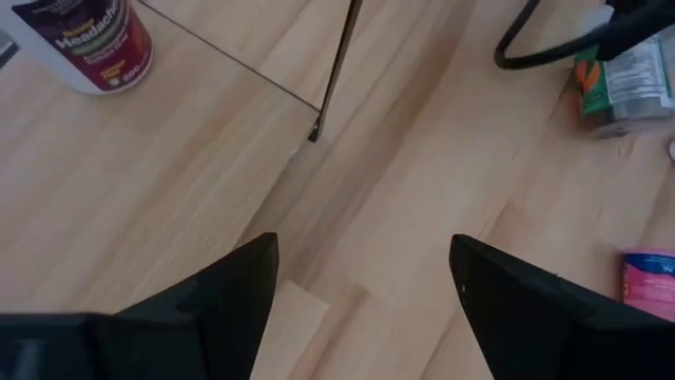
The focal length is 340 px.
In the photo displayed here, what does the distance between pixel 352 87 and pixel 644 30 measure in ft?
0.738

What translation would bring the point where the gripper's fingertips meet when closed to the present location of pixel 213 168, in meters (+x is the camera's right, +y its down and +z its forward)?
(-0.098, -0.036, 0.127)

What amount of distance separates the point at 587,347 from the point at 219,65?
10.32 inches

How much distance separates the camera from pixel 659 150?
0.350 metres

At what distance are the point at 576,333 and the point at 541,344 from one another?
0.034ft

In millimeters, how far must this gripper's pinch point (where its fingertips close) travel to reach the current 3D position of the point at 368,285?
183

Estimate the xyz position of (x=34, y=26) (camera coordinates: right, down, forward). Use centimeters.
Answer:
(-15.3, -8.3, 17.0)

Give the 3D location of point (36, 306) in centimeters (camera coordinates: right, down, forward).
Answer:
(-18.4, 6.9, 20.6)

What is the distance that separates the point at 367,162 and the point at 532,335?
0.783 ft

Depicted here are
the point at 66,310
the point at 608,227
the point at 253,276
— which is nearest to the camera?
the point at 253,276

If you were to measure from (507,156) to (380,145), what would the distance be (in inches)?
4.91

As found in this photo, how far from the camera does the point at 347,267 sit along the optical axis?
28.3cm

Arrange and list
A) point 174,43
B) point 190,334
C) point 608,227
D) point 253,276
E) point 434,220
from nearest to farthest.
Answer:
point 190,334 → point 253,276 → point 174,43 → point 434,220 → point 608,227

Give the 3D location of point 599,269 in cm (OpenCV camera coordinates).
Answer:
(24.2, 7.1, 31.5)

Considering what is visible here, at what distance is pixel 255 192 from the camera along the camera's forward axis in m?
0.239

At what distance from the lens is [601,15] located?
35.9 cm

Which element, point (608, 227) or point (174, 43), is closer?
point (174, 43)

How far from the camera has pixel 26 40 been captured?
17.9 cm

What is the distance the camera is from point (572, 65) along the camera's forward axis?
1.158 feet

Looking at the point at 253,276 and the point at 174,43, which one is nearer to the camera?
the point at 253,276

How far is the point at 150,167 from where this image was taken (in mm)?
230

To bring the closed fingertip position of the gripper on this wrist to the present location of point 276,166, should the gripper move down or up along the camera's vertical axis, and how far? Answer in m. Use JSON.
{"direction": "up", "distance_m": 0.038}

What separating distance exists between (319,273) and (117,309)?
13.9 centimetres

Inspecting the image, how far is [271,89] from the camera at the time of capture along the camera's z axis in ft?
0.832

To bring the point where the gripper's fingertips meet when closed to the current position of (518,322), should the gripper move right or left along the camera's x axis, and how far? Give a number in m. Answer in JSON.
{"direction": "right", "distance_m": 0.029}

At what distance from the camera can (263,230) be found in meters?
0.278

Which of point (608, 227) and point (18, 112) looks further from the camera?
point (608, 227)
